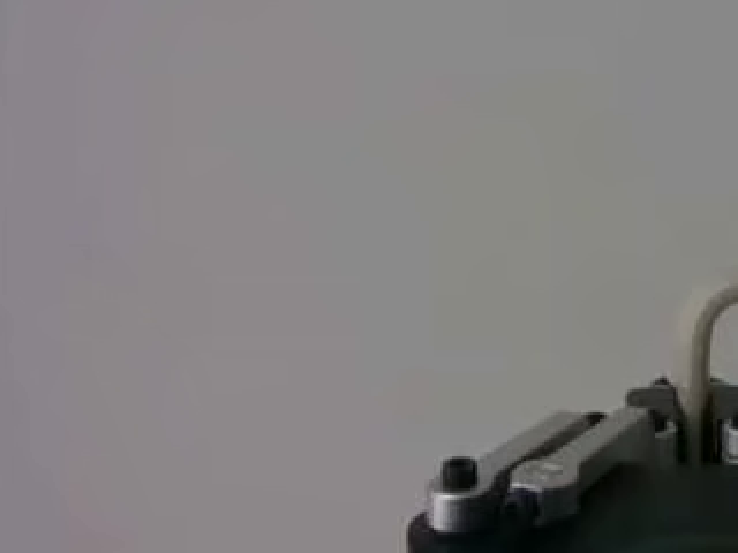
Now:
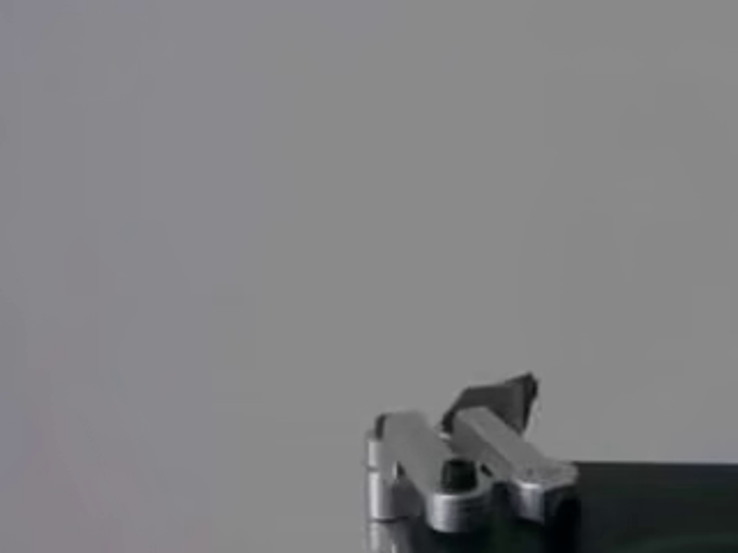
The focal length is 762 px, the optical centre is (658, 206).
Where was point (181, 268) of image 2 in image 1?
[188, 172]
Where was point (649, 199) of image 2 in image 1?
[685, 120]
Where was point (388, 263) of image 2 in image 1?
[406, 177]
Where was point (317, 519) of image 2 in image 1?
[323, 441]
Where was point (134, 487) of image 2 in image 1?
[136, 398]
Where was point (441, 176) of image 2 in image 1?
[465, 86]
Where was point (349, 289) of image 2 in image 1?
[364, 202]
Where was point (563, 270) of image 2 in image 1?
[591, 192]
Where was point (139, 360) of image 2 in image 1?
[143, 267]
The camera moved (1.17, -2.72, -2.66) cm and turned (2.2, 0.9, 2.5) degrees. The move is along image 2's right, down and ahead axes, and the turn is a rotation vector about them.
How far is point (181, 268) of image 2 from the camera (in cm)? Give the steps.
Match in image 1: (188, 172)
Lens distortion: small
Without the rotation = (188, 172) rotated by (-2.2, -0.9, -2.5) degrees = (171, 222)
Shift in y = 222 - 268 = -46 px
Pixels from centre = 222 - 206 = 16 px
Depth = (focal length * move down - pixels from centre * move ahead) / shift = (762 * (-2.72) - 16 * (-2.66)) / (-46) = (-2072.64 - (-42.56)) / (-46) = -2030.08 / (-46) = 44.1 cm
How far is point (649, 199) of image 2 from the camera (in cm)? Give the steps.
Match in image 1: (685, 120)
Lens distortion: small
Without the rotation = (685, 120) rotated by (-2.2, -0.9, -2.5) degrees = (670, 149)
Shift in y = 149 - 199 = -50 px
Pixels from centre = 149 - 206 = -57 px
Depth = (focal length * move down - pixels from centre * move ahead) / shift = (762 * (-2.72) - (-57) * (-2.66)) / (-50) = (-2072.64 - 151.62) / (-50) = -2224.26 / (-50) = 44.5 cm
